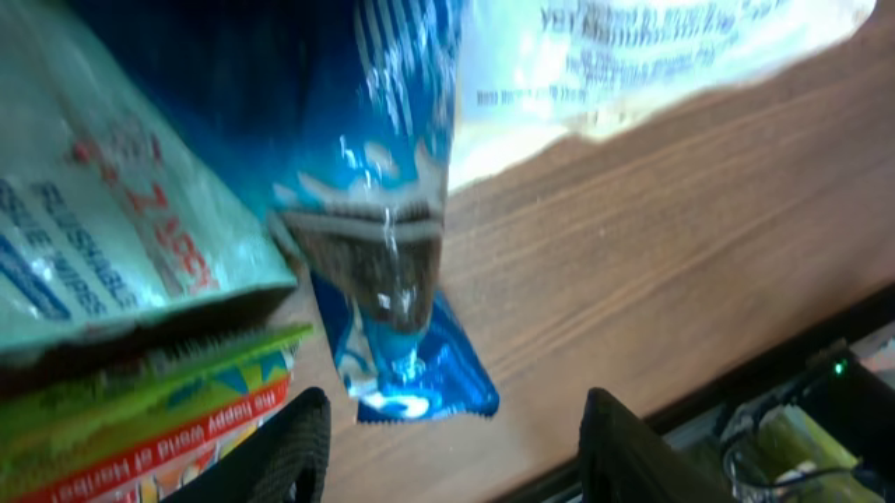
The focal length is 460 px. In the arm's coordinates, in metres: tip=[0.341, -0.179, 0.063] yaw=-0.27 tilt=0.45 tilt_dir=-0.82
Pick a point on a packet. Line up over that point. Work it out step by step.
Packet: pixel (403, 366)
Where the gripper would land: (363, 228)
Gap right in the picture ≈ 0.000 m
Gap up in the picture ≈ -0.028 m
Picture right, in the arm's axes = (cos(yaw), sin(yaw)) = (cos(-0.27), sin(-0.27)) = (0.964, -0.267)
Picture up, in the arm's axes = (-sin(yaw), cos(yaw)) = (0.267, 0.964)
Move = gap right × picture right + gap up × picture up = 0.000 × (0.964, -0.267) + (-0.028) × (0.267, 0.964) = (-0.007, -0.027) m
New position = tip + move = (0.341, -0.179) + (-0.007, -0.027) = (0.334, -0.206) m
Length of the move = √((-0.007)² + (-0.027)²) = 0.028 m
Already lined up (within 0.02 m)? 0.028 ≥ 0.02, so no
